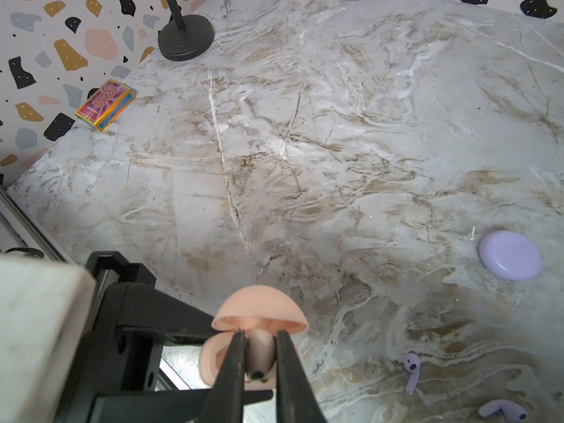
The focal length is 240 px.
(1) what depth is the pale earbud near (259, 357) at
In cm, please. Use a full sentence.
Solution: Looking through the camera, the pale earbud near (259, 357) is about 9.4 centimeters away.
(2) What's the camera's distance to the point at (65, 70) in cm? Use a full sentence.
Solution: The depth of the point at (65, 70) is 41.1 centimeters.
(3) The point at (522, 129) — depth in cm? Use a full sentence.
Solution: The distance from the camera to the point at (522, 129) is 34.4 centimeters.
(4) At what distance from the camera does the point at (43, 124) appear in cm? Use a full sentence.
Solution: The point at (43, 124) appears at a camera distance of 41.6 centimeters.
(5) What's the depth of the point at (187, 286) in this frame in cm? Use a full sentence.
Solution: The camera's distance to the point at (187, 286) comes out to 28.5 centimeters.
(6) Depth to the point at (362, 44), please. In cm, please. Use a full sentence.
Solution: The z-distance from the camera to the point at (362, 44) is 42.7 centimeters.
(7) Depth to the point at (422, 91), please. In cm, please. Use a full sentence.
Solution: From the lens, the point at (422, 91) is about 38.0 centimeters away.
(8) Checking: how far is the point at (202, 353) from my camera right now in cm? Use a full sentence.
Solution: The point at (202, 353) appears at a camera distance of 10.7 centimeters.
